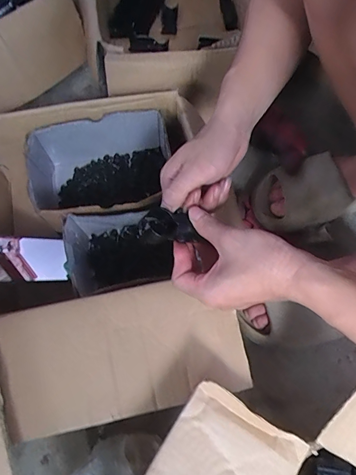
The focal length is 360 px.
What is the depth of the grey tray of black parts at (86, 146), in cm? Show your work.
Opposite edges: (26, 172), (167, 137)
True size: about 22.6 cm
Apparent size = sqrt((167 - 26)^2 + (172 - 137)^2) = 145 px
Distance from the camera = focal length * true size / apparent size = 360 * 22.6 / 145 = 56.1 cm
